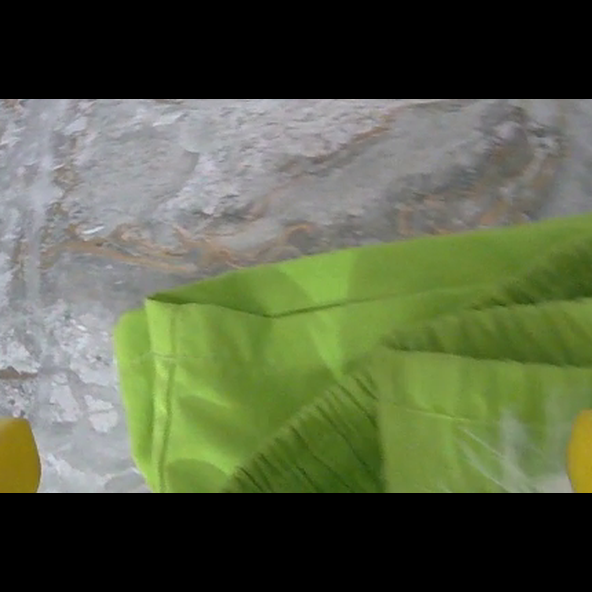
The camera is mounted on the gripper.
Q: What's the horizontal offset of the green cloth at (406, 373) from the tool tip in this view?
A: Right: 27 millimeters
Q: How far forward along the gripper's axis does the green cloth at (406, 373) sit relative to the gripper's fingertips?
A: 39 millimeters
